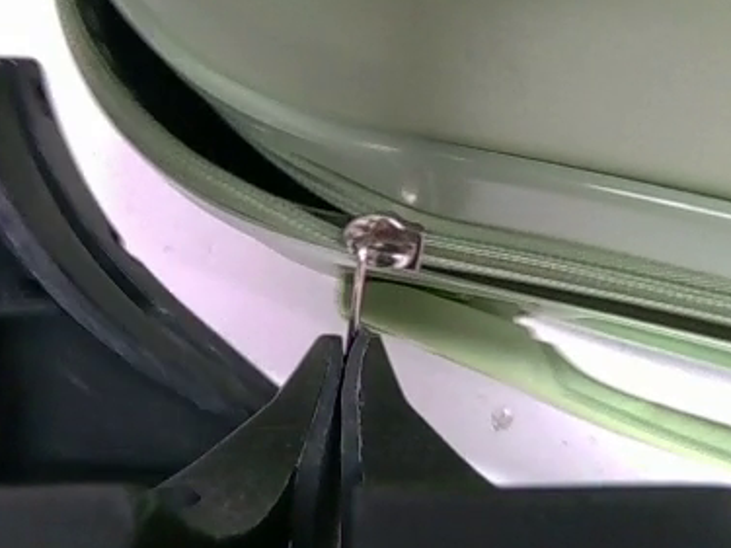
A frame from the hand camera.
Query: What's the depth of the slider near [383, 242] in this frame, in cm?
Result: Somewhere near 13.7 centimetres.
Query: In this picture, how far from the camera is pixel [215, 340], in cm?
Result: About 15.2 centimetres.
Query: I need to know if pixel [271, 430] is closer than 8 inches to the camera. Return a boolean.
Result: True
